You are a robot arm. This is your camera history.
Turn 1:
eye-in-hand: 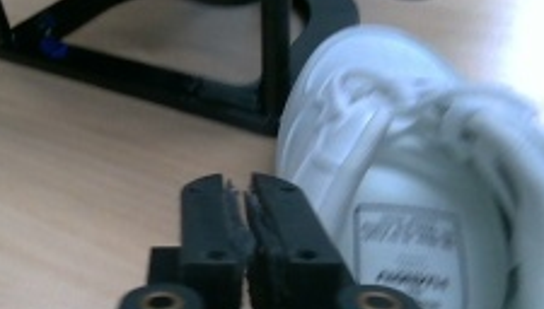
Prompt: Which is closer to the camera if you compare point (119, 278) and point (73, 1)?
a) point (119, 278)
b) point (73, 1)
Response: a

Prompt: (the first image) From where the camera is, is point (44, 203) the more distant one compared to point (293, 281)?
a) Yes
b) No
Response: a

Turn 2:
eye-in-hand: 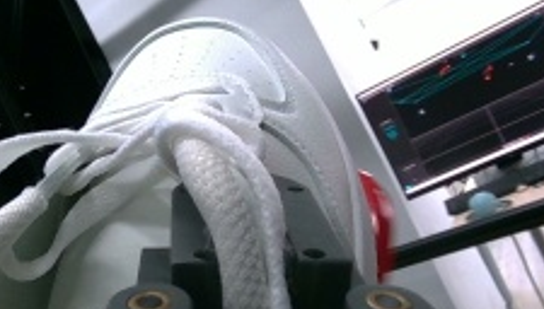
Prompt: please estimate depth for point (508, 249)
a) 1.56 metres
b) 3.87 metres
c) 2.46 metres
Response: c

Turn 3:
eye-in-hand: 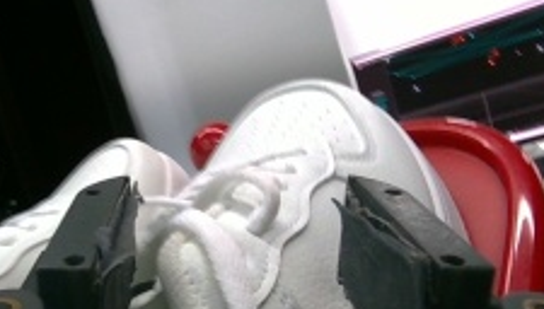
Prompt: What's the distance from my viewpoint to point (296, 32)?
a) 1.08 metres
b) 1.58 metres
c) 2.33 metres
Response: b

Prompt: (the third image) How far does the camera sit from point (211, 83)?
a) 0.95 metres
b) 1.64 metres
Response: b

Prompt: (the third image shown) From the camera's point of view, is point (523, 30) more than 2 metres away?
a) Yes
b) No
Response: b

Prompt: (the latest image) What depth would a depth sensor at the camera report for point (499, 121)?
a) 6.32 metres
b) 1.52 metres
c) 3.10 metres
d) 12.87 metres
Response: b

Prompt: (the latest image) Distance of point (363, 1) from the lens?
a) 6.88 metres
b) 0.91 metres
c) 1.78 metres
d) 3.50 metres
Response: c

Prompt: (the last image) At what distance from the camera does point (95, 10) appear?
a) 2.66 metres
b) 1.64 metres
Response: b

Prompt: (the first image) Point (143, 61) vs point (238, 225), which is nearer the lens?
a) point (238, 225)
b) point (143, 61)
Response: a

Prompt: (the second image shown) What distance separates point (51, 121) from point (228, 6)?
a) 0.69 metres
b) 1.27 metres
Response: a

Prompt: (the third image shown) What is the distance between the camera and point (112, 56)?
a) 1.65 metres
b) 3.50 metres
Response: a

